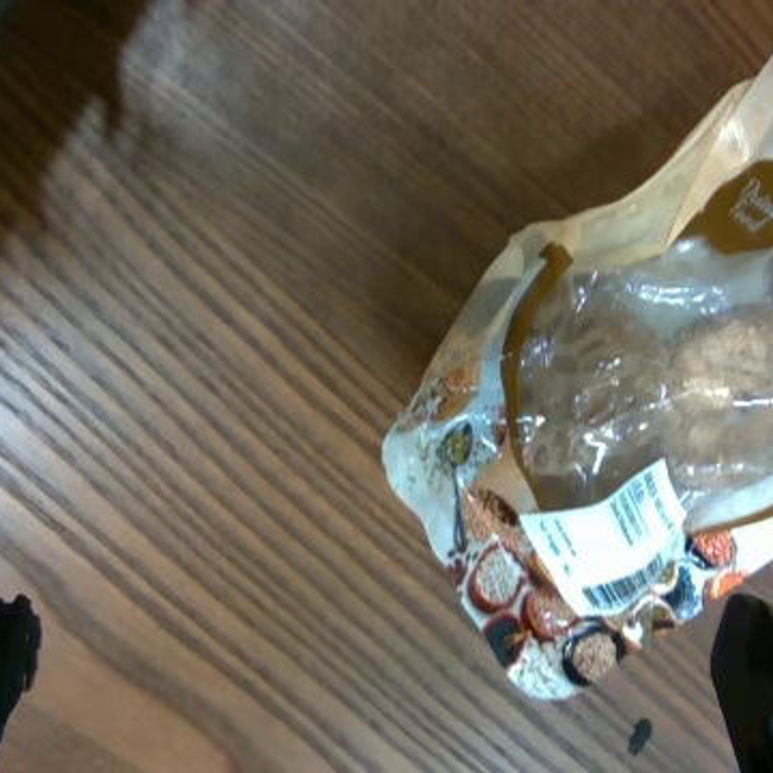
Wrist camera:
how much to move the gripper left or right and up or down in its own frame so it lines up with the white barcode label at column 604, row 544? right 6 cm, then down 4 cm
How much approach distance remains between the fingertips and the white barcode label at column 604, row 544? about 7 cm
